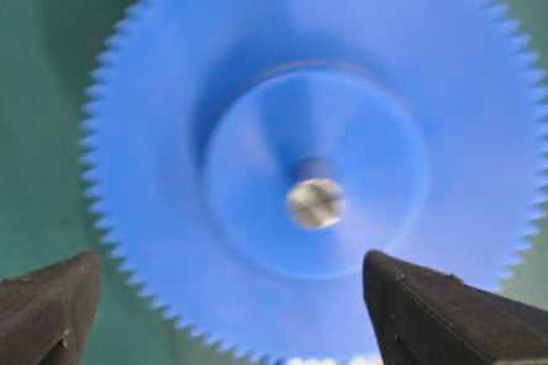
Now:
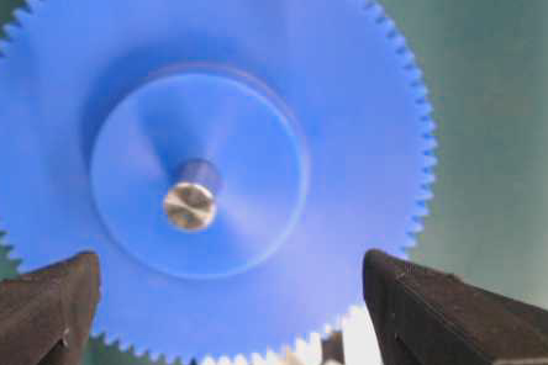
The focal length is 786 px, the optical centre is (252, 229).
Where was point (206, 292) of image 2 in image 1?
[312, 293]
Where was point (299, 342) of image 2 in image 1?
hidden
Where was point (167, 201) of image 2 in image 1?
[290, 200]
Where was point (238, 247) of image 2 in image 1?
[351, 247]
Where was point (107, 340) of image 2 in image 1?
[208, 340]
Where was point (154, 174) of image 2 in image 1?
[273, 173]
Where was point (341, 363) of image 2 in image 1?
out of view
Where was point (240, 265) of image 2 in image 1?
[351, 265]
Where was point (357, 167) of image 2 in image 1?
[471, 167]
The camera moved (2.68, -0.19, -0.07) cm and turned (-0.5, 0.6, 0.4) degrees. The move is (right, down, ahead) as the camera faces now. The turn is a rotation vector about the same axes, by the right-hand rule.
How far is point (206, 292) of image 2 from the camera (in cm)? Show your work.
Same point in image 1: (312, 293)
Lens distortion: small
With the camera's turn undone = (312, 293) rotated by (0.5, -0.6, -0.4) degrees = (304, 286)
Shift in x = 304 − 206 = 98 px
Pixels from centre = 304 − 252 = 52 px
Depth = (focal length × move right − pixels from centre × move ahead) / shift = (786 × 2.68 − 52 × (-0.07)) / 98 = (2106.48 − (-3.64)) / 98 = 2110.12 / 98 = 21.5 cm
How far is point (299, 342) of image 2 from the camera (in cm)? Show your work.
Same point in image 1: hidden, so can't triangulate
Estimated depth ≈ 24.7 cm
